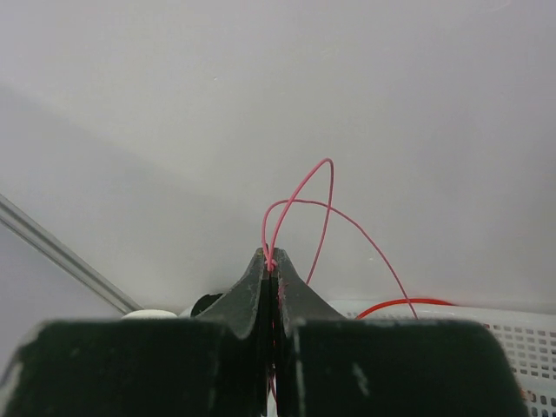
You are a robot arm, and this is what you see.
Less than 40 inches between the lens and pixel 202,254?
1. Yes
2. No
1. Yes
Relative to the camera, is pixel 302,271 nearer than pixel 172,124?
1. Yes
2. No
2. No
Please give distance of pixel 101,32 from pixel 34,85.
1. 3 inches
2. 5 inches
2. 5 inches
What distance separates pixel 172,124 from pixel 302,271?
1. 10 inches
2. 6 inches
1. 10 inches
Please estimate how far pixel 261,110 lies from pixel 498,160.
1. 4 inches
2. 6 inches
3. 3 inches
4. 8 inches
4. 8 inches
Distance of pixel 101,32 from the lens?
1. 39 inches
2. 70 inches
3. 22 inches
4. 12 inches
4. 12 inches
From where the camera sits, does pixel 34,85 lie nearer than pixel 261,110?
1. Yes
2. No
2. No
